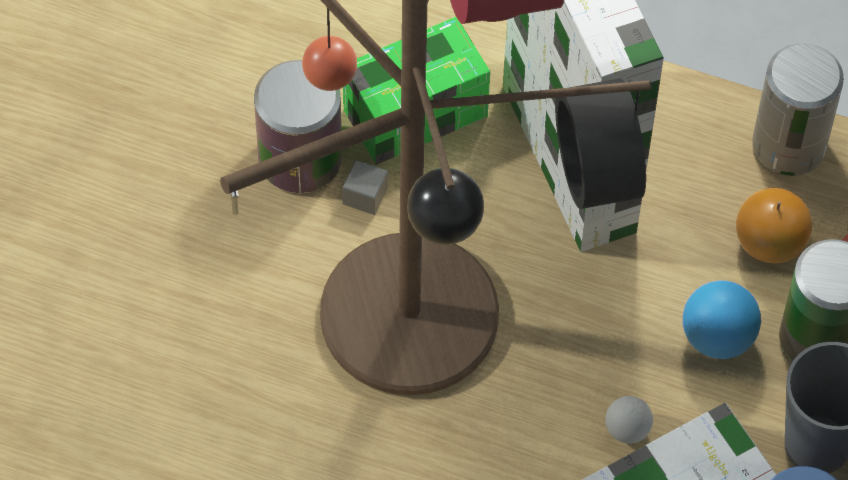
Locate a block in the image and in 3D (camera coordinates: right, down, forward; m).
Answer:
(365, 187), at (-0.051, -0.046, 2.594)

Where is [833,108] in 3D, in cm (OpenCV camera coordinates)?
(35.1, -11.3, 255.8)

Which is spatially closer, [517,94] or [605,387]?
[517,94]

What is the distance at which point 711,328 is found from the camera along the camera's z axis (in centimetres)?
250.2

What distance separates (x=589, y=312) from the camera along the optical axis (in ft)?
8.438

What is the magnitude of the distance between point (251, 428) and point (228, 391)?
40 mm

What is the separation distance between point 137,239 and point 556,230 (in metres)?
0.366

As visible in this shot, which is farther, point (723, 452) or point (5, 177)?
point (5, 177)

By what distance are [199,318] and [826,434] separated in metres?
0.548

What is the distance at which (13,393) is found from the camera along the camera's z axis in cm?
252.8

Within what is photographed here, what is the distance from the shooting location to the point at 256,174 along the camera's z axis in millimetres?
2205

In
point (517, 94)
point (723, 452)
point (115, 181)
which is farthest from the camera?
point (115, 181)

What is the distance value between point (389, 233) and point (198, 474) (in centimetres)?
28.0

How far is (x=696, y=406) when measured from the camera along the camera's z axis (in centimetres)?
253.0

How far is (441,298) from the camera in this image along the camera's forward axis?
8.402 feet

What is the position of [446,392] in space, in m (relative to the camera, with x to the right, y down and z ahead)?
(0.019, 0.129, 2.533)

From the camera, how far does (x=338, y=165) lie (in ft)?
8.608

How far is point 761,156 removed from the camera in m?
2.633
